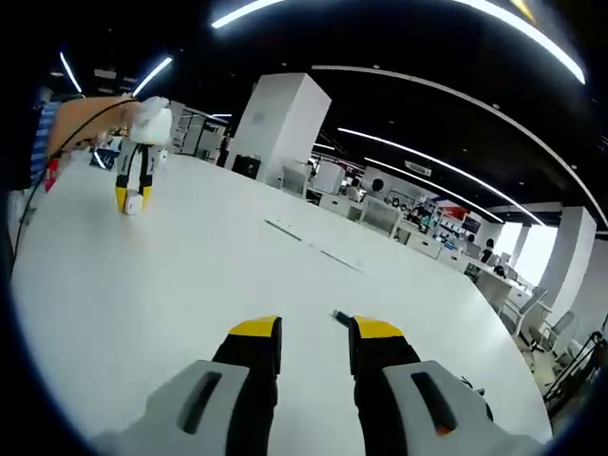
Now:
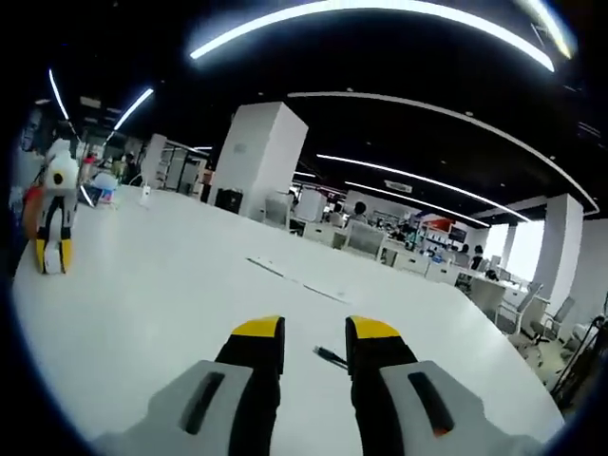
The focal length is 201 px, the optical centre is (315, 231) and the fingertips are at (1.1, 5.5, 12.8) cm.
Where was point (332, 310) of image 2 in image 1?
[348, 278]
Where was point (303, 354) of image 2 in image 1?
[319, 321]
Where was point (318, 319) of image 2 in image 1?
[334, 287]
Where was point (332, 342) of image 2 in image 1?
[349, 309]
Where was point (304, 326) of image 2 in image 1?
[320, 292]
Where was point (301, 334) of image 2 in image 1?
[318, 300]
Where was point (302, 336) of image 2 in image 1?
[319, 302]
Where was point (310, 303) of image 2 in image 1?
[326, 270]
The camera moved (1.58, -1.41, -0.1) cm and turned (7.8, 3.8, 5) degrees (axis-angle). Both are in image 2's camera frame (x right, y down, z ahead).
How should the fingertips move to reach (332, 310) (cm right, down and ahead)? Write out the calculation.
Same point in image 1: (348, 278)
Lens distortion: small
With the camera's turn undone = (348, 278) rotated by (-7.8, -3.8, -5) degrees = (341, 305)
Disparity in x = 341 - 332 = 9 px, too small to triangulate
Estimated depth ≈ 35.4 cm
Right of the camera ≈ 3.1 cm
Down from the camera ≈ 14.7 cm
Offset = (right, down, depth) - fingertips = (3.1, 14.7, 35.4) - (1.1, 5.5, 12.8) = (2.0, 9.2, 22.6) cm
Between the fingers? no
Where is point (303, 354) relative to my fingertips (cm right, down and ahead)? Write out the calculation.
Same point in image 1: (319, 321)
Lens distortion: too large to triangulate
Estimated depth ≈ 21.0 cm
Right of the camera ≈ -1.4 cm
Down from the camera ≈ 15.0 cm
Offset = (right, down, depth) - fingertips = (-1.4, 15.0, 21.0) - (1.1, 5.5, 12.8) = (-2.5, 9.5, 8.2) cm
Between the fingers? no
